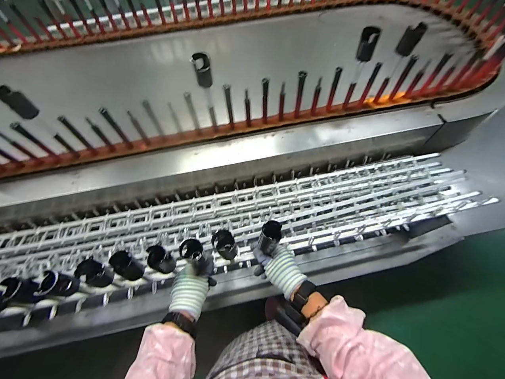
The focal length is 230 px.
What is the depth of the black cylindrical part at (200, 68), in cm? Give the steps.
Edge pixels: (198, 52), (208, 88)
Physical size ~ 8.8 cm
Size in pixels = sqrt((208 - 198)**2 + (88 - 52)**2) = 37 px
Depth = focal length * physical size / size in pixels = 230 * 8.8 / 37 = 54.7 cm
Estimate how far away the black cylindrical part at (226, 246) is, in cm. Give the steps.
Edge pixels: (216, 231), (233, 259)
Physical size ~ 6.6 cm
Size in pixels = sqrt((233 - 216)**2 + (259 - 231)**2) = 33 px
Depth = focal length * physical size / size in pixels = 230 * 6.6 / 33 = 46.0 cm
